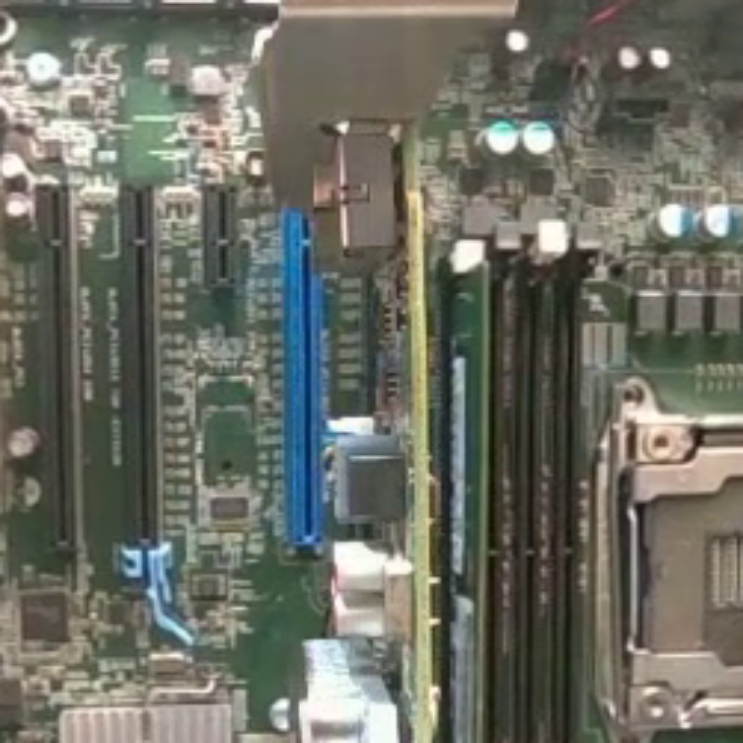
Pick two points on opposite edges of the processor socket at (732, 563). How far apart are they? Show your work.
True size: about 8.5 cm
Edge pixels: (730, 414), (735, 728)
Size in the image = sqrt((735 - 730)^2 + (728 - 414)^2) = 314 px
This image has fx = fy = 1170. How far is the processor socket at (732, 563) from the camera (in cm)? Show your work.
Distance from the camera = focal length * true size / size in the image = 1170 * 8.5 / 314 = 31.7 cm
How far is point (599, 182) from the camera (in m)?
0.302
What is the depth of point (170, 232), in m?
0.295
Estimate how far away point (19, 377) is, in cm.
29.3
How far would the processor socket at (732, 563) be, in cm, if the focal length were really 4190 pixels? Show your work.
Distance from the camera = focal length * true size / size in the image = 4190 * 8.5 / 314 = 113.4 cm
